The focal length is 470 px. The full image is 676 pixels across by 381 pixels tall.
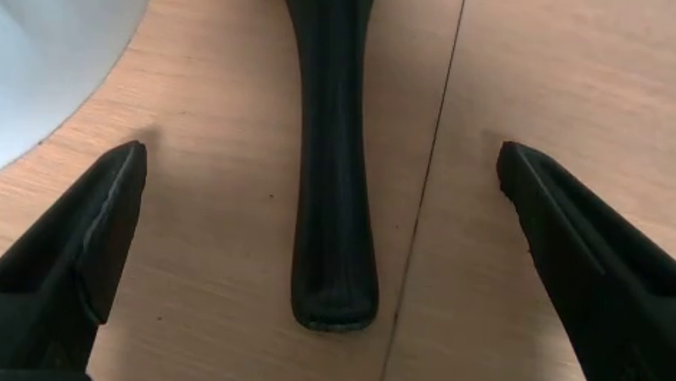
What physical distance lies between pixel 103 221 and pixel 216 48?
76 millimetres

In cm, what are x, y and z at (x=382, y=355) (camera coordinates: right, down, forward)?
(1.1, 4.4, 13.1)

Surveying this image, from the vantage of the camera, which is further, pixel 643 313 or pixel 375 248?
pixel 375 248

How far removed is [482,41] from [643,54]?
0.169 ft

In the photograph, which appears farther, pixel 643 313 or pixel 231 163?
pixel 231 163

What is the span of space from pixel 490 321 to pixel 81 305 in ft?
0.346

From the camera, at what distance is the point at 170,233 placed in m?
0.131

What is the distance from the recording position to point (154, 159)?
0.136m

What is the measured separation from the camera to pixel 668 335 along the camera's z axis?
0.253 ft

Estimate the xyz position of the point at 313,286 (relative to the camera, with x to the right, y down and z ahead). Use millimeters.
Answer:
(-7, 24, 123)

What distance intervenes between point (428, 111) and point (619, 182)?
60 millimetres

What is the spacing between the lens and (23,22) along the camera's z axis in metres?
0.102

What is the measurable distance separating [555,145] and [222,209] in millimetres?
103

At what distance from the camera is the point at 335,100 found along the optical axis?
0.131 metres

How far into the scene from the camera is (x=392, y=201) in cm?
14.3

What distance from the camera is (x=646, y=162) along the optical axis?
0.152m

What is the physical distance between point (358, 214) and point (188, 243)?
0.048 m

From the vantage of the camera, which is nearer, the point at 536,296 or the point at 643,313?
the point at 643,313

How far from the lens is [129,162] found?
0.110 meters

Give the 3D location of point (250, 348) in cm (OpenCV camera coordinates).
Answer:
(-2.4, 4.2, 12.7)

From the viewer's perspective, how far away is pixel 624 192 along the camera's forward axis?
0.149 meters
